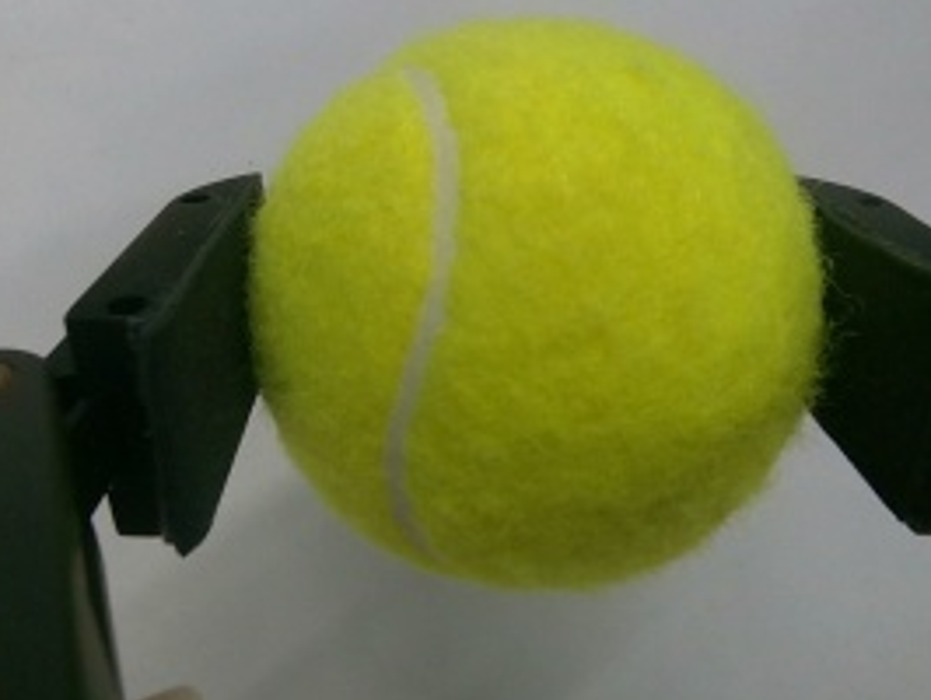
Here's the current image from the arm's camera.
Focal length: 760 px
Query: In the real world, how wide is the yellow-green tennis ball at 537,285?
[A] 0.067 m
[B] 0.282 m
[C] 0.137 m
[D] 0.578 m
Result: A
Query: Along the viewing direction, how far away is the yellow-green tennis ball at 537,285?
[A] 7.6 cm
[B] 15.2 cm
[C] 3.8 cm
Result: A
